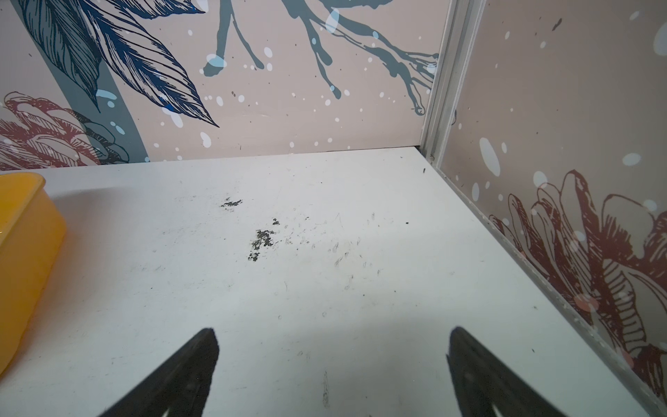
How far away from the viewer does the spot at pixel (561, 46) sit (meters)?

I'd say 0.243 meters.

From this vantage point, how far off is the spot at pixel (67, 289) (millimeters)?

The depth is 228 millimeters.

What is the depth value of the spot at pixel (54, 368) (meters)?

It's roughly 0.179 meters from the lens.

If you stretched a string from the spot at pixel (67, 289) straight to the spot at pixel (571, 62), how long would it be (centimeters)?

My estimate is 54.2 centimeters.

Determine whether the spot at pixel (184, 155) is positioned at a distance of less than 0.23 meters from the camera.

No.

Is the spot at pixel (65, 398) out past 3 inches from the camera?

Yes.

